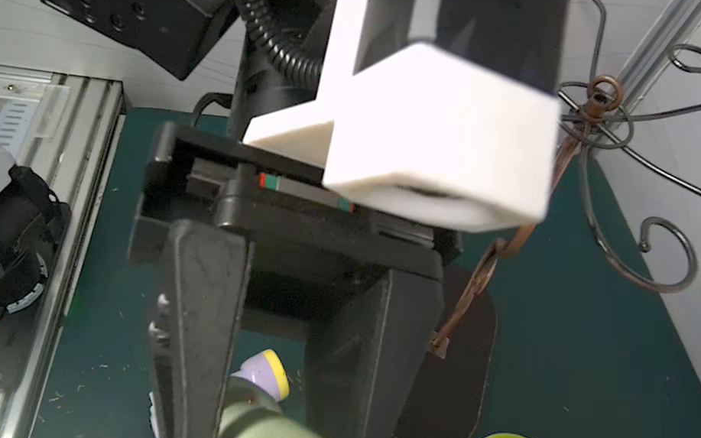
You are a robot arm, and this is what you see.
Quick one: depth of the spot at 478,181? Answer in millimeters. 79
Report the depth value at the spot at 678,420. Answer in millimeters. 623
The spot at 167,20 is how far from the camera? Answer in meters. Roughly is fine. 0.19
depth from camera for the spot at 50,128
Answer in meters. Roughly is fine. 0.63
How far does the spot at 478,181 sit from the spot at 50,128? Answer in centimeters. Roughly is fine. 69
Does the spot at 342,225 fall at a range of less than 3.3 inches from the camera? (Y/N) N
